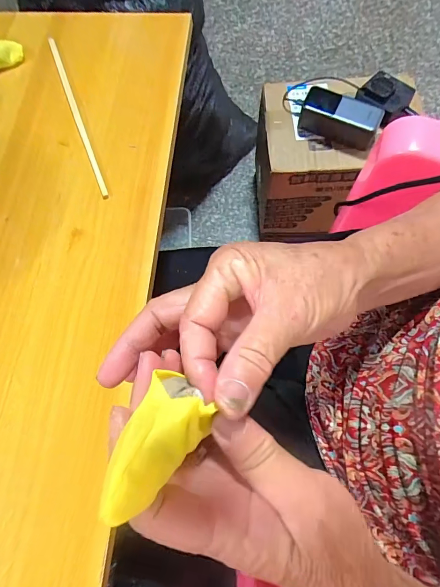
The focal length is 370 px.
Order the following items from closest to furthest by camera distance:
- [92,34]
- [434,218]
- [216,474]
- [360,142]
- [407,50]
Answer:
1. [216,474]
2. [434,218]
3. [92,34]
4. [360,142]
5. [407,50]

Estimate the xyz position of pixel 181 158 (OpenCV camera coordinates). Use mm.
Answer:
(-88, -311, 853)

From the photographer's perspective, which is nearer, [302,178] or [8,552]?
[8,552]

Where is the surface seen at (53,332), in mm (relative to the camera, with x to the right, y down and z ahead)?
(-139, 33, 309)

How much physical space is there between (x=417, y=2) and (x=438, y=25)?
116 mm

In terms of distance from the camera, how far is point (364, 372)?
0.979ft

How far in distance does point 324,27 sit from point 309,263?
4.250 feet

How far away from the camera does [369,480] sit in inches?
10.82

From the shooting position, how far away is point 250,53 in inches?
45.06

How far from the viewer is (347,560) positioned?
157 millimetres

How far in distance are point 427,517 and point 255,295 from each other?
0.673 ft

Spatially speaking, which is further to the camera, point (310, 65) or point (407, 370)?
point (310, 65)

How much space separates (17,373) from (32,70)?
33.9 centimetres

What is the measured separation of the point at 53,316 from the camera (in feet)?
1.031

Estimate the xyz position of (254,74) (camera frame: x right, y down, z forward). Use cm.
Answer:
(10.4, -65.8, 111.3)

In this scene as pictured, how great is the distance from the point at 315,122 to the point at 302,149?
47 millimetres

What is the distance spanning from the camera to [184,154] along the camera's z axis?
2.779 ft

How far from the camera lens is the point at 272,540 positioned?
0.497 feet

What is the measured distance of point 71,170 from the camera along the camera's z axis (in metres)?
0.360

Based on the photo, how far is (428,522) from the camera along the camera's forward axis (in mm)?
253

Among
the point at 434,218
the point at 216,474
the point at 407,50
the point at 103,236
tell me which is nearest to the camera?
the point at 216,474

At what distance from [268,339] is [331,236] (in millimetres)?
296

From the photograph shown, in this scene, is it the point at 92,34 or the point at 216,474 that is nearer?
the point at 216,474
